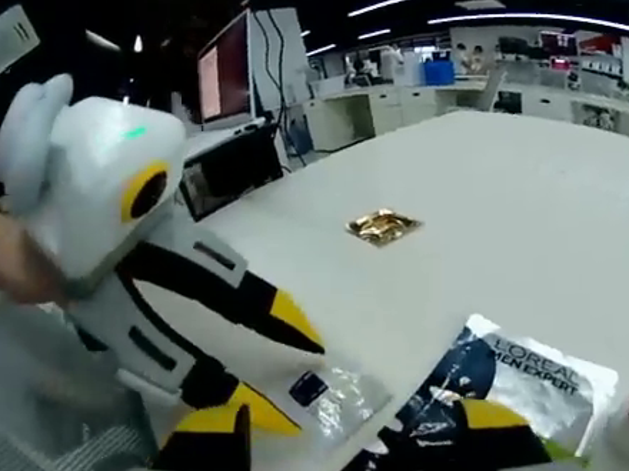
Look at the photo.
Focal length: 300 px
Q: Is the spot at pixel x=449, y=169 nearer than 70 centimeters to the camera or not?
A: yes
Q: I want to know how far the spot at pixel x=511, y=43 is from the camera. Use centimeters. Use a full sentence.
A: The spot at pixel x=511, y=43 sits 326.8 centimeters from the camera.
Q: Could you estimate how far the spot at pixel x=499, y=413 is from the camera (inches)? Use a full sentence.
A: The spot at pixel x=499, y=413 lies at roughly 2.7 inches from the camera.
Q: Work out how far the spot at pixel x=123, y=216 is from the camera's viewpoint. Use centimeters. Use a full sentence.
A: The camera sees the spot at pixel x=123, y=216 at a depth of 9.5 centimeters.
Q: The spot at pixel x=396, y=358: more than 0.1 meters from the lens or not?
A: yes
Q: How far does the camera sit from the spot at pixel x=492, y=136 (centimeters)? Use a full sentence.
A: The estimated depth of the spot at pixel x=492, y=136 from the camera is 59.4 centimeters.
